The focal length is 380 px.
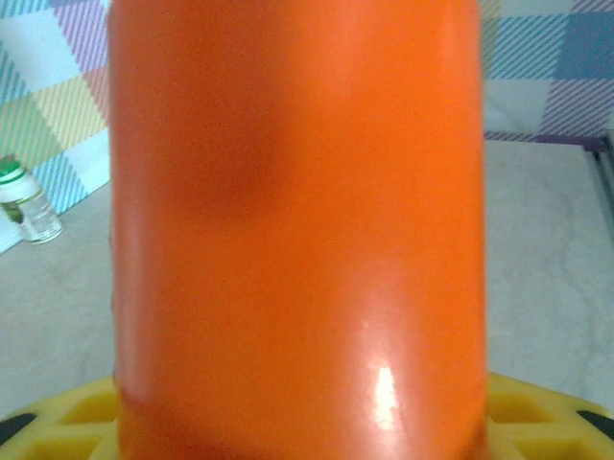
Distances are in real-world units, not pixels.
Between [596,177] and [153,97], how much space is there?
60.4cm

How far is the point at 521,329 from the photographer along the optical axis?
12.56 inches

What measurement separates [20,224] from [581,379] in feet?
2.073

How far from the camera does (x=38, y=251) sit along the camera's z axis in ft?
1.638

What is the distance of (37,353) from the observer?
1.188 ft

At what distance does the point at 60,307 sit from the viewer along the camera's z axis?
0.409 m

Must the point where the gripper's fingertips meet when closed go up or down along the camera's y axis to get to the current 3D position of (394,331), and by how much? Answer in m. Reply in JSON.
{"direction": "up", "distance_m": 0.022}

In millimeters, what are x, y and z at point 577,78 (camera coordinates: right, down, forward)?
(409, -228, 553)

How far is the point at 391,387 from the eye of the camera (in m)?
0.049

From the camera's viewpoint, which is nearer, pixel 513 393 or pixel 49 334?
pixel 513 393

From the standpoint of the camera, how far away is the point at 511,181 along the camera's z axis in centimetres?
49.7

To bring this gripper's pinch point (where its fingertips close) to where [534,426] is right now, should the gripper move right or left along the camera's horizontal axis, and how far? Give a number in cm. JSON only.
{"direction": "right", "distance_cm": 3.5}

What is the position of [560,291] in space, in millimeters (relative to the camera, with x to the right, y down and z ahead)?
(240, 56, 345)

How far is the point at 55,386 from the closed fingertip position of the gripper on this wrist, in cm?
33.9

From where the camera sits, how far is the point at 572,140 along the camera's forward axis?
0.603m

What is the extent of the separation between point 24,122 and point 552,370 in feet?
2.193

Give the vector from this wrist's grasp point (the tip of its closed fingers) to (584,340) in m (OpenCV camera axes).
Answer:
(0.230, 0.054, 0.210)

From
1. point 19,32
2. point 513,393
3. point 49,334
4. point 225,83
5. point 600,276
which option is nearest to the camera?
point 225,83

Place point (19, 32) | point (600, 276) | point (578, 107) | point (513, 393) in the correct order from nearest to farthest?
point (513, 393), point (600, 276), point (19, 32), point (578, 107)

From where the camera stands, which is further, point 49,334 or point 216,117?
point 49,334

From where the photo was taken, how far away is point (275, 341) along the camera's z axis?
48 millimetres

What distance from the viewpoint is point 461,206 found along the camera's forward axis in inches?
2.09

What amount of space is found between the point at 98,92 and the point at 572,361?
707 mm

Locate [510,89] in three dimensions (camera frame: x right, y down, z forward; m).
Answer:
(0.335, -0.227, 0.596)

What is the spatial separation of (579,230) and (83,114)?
698 millimetres

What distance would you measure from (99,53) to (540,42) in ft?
2.226
